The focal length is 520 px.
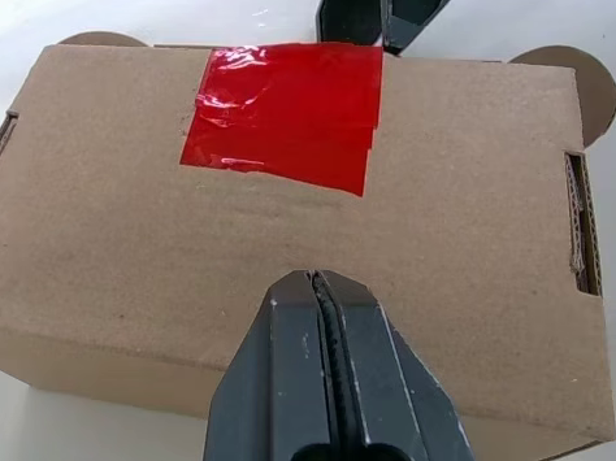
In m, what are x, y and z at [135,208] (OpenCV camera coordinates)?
(-0.040, -0.005, 0.117)

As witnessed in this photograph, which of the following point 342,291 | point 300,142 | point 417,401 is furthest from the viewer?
point 300,142

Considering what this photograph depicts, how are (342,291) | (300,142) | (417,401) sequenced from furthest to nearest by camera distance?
(300,142)
(342,291)
(417,401)

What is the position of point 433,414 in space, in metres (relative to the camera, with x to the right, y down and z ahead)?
(0.015, 0.022, 0.061)

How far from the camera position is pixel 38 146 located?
130 millimetres

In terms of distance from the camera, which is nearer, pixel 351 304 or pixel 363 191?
pixel 351 304

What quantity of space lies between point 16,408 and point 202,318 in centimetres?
8.3

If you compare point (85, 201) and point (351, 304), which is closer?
point (351, 304)

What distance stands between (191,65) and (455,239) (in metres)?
0.085

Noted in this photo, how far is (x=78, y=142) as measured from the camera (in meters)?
0.130

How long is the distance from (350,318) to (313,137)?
60 mm

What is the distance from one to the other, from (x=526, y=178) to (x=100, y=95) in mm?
110

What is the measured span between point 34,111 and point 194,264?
0.070 meters

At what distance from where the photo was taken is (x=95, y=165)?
0.410ft

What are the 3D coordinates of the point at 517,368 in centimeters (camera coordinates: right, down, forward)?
(3.8, 2.5, 9.4)

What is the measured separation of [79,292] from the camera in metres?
0.105

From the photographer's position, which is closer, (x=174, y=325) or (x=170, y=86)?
(x=174, y=325)

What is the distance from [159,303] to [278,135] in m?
0.051

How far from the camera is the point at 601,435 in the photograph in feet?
0.287

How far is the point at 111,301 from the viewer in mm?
104

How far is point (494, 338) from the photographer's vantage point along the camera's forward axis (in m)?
0.097

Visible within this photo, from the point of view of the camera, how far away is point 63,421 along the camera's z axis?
0.451 feet

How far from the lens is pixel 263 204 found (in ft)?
0.383
